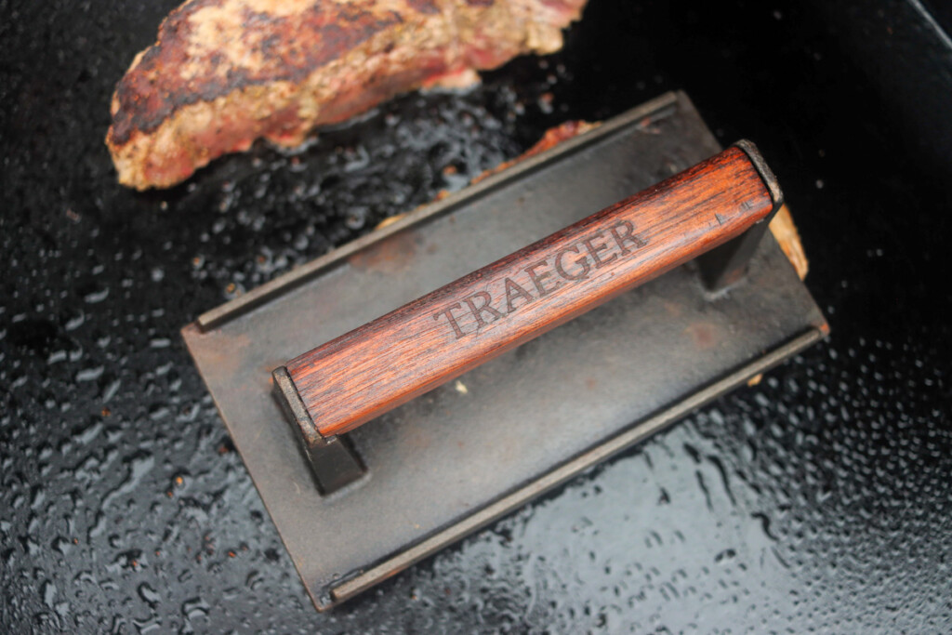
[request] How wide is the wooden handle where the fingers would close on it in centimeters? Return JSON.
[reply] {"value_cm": 2.6}
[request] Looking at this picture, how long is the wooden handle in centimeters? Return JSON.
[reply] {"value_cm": 16.7}
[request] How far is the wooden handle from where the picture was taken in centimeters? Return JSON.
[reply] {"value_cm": 40.4}
